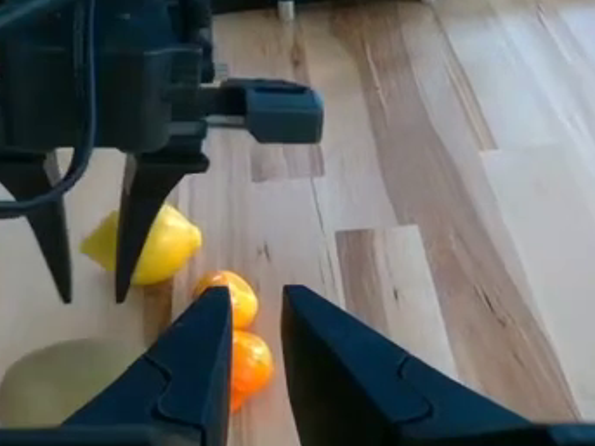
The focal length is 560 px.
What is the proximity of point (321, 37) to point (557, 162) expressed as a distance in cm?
18.0

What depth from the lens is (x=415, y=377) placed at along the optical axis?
0.072 meters

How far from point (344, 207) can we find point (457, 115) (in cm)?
9.9

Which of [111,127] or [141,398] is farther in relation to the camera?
[111,127]

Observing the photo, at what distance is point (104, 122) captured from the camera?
0.150m

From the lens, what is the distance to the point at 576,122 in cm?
35.3

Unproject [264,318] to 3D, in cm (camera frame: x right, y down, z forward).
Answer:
(-1.7, 4.7, 28.2)

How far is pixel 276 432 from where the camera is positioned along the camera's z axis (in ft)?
0.816

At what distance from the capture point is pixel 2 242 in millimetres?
314

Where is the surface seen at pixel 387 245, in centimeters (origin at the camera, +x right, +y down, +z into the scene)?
(4.6, 1.2, 30.5)

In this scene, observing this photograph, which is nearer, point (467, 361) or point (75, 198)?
point (467, 361)

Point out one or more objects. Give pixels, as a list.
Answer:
- yellow lemon [148, 243]

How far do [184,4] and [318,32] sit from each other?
0.272 m

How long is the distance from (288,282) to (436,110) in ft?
0.500

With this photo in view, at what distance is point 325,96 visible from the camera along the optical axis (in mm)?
377

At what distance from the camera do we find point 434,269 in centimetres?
29.6

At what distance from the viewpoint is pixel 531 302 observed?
0.284 m

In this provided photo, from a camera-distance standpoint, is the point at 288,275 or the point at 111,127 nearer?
the point at 111,127
